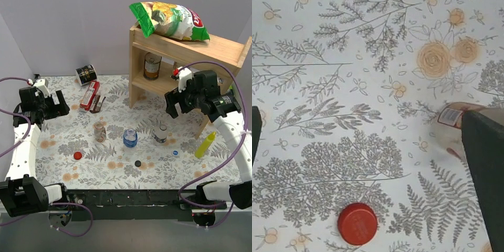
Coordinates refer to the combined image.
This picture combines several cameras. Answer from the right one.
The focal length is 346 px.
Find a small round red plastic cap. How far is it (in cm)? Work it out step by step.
Location: (357, 223)
Opposite edges: (345, 206), (368, 240)
Apparent size = √((368 - 345)² + (240 - 206)²) = 41 px
True size ≈ 4.2 cm
Distance = focal length × true size / apparent size = 346 × 4.2 / 41 = 35.4 cm
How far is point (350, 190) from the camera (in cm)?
35.4
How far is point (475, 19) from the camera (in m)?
0.392
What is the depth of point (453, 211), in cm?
38.2
